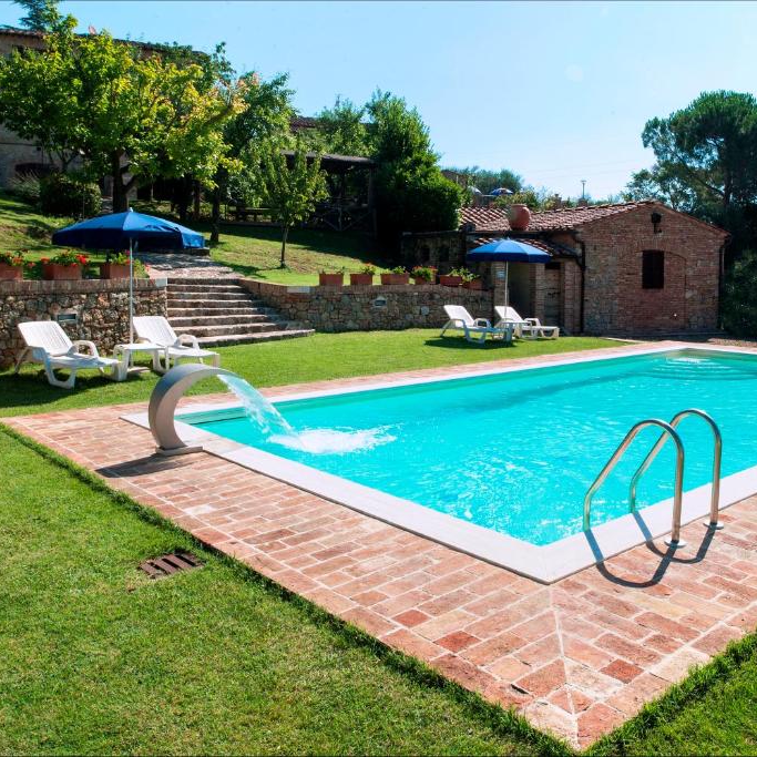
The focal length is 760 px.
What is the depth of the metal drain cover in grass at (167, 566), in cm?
450.8
